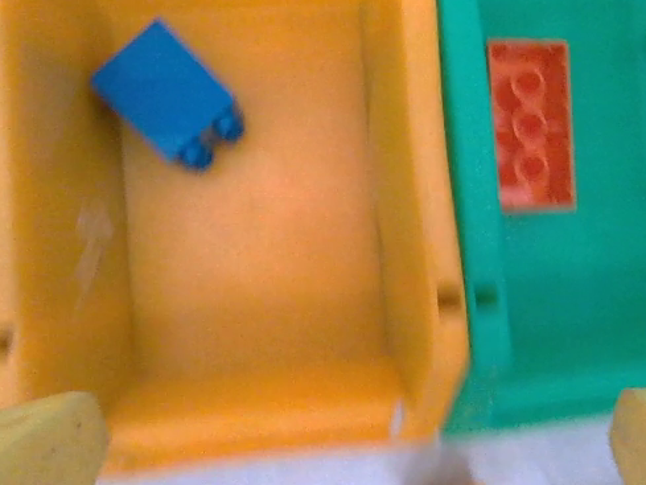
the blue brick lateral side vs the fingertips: left
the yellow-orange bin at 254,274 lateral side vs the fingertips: left
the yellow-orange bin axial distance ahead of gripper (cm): 10.9
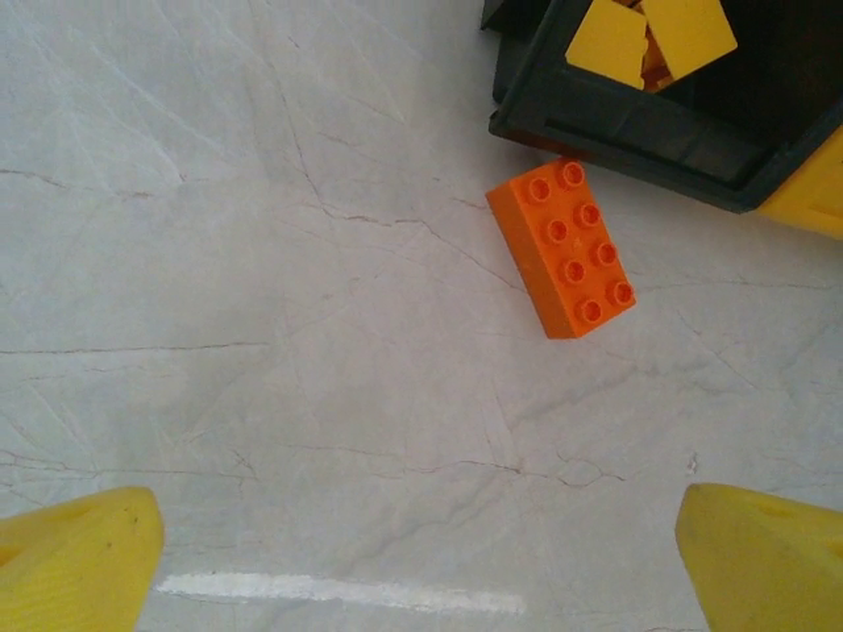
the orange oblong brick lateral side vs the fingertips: right
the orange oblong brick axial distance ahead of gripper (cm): 11.3
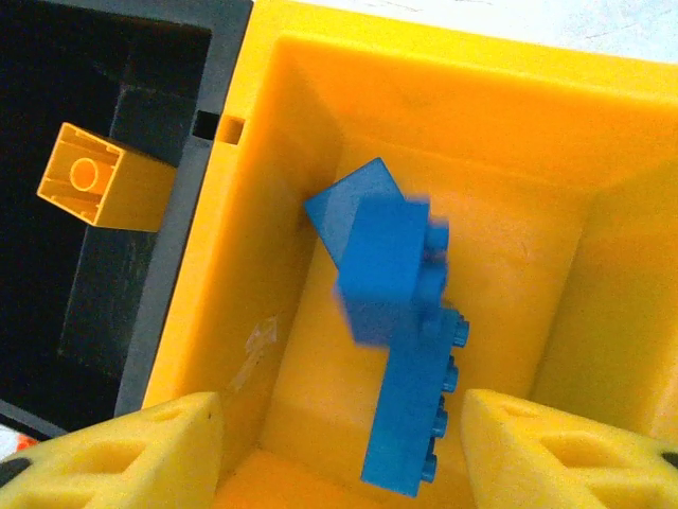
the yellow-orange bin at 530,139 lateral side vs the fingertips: right
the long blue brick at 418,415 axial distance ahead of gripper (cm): 3.2
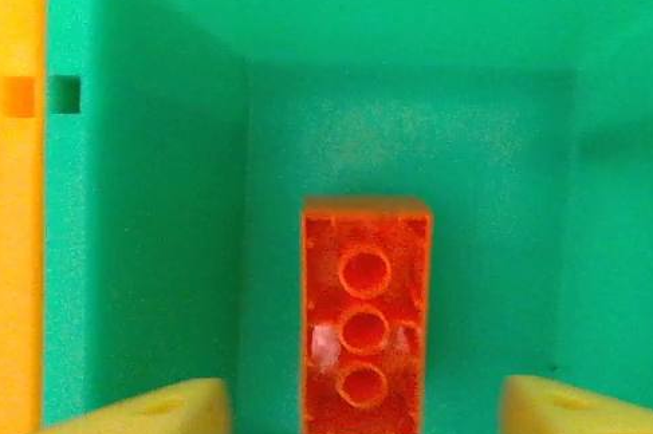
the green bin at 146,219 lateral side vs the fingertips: left
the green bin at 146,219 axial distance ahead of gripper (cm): 2.8
